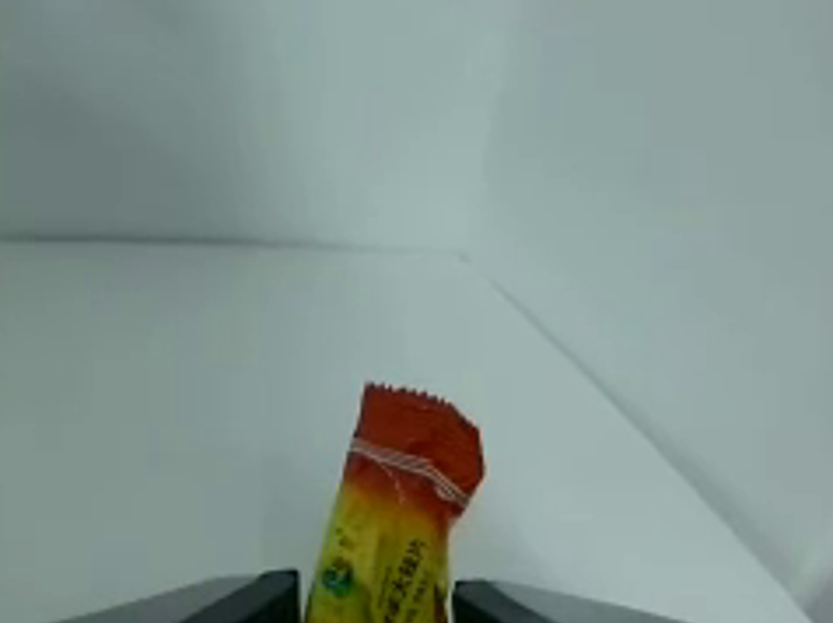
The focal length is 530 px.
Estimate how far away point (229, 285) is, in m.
0.285
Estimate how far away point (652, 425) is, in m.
0.227
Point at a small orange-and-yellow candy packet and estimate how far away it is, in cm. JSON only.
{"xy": [390, 610], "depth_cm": 10.3}
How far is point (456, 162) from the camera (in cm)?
34.1
